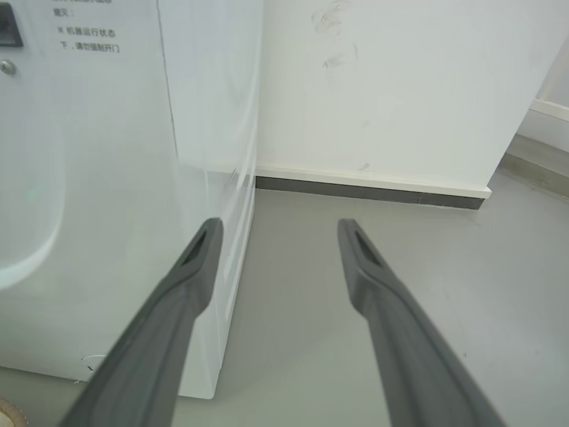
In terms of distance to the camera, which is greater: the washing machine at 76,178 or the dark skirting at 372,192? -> The dark skirting.
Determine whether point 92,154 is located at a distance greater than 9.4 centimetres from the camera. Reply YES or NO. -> YES.
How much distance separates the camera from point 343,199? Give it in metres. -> 0.91 metres.
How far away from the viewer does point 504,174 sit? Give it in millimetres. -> 1118 millimetres.
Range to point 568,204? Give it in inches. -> 39 inches.
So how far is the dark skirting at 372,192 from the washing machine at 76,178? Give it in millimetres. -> 818 millimetres.
